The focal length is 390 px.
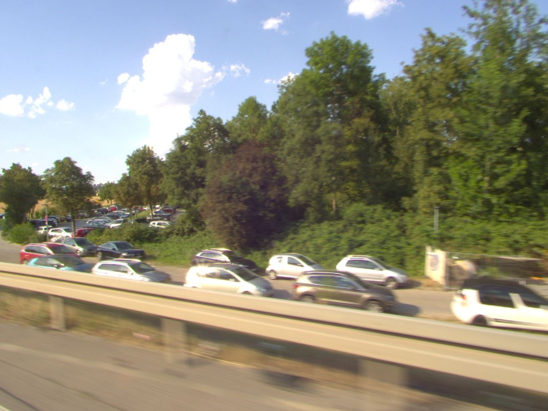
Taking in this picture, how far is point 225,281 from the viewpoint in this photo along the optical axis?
17817 mm

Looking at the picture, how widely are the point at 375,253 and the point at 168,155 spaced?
23380mm

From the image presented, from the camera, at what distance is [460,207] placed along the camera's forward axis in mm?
29764

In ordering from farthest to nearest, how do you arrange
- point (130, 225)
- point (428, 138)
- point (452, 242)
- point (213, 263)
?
point (130, 225) → point (428, 138) → point (452, 242) → point (213, 263)

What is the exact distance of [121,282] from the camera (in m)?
20.0

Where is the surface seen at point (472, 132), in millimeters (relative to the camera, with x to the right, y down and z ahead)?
(13901, -4920, 27710)

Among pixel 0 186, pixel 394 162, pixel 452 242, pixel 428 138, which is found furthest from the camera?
pixel 0 186

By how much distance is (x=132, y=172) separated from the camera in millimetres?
62737

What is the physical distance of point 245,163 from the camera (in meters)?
30.3

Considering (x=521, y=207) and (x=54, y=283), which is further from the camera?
(x=521, y=207)

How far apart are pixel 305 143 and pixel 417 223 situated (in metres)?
10.5

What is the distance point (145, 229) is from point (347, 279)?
27295mm

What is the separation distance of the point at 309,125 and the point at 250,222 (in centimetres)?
1011

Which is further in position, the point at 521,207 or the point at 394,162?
the point at 394,162

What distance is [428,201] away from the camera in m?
30.4

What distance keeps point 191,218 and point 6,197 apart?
101ft

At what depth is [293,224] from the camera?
1203 inches

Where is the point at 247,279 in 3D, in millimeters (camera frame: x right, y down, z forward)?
(-1234, 3278, 17749)

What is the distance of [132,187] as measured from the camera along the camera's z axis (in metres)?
54.5

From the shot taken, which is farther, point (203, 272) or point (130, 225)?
point (130, 225)

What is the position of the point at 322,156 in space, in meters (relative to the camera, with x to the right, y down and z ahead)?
(3.79, -3.73, 30.87)

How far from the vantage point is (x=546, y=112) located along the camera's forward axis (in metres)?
31.7

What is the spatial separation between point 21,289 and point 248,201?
22.3 m
